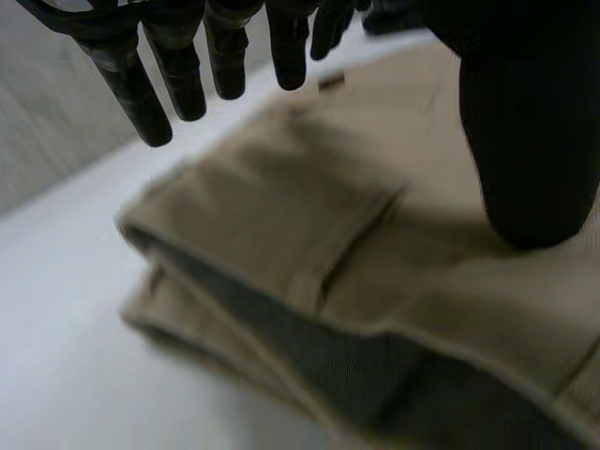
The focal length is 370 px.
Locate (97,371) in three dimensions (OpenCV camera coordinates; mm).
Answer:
(-104, 74, 187)

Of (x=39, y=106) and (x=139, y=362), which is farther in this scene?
(x=39, y=106)

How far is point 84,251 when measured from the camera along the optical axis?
308 millimetres

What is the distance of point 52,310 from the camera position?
24.8 cm

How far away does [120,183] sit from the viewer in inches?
16.97

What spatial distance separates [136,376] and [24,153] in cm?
50.2

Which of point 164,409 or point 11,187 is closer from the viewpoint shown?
point 164,409

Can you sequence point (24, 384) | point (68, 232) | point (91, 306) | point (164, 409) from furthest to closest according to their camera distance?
point (68, 232), point (91, 306), point (24, 384), point (164, 409)

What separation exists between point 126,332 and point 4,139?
18.52 inches

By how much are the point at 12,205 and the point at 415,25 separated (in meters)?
0.622

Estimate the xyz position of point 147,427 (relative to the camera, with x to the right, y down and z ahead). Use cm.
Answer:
(-6.4, 8.4, 15.3)

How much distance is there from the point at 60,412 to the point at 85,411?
1.5 centimetres

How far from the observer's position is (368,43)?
21.35 inches

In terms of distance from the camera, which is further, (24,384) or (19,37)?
(19,37)

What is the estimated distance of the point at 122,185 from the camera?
1.379ft

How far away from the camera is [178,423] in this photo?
0.153 meters

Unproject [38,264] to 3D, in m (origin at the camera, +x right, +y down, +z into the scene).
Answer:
(-0.230, 0.032, 0.321)

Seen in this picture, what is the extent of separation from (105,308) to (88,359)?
1.50 inches

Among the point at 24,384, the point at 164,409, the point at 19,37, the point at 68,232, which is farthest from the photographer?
the point at 19,37

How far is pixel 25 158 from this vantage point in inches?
20.67

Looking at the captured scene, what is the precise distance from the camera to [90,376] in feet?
0.608

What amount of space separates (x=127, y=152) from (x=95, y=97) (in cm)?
10.1

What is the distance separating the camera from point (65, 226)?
37.9cm
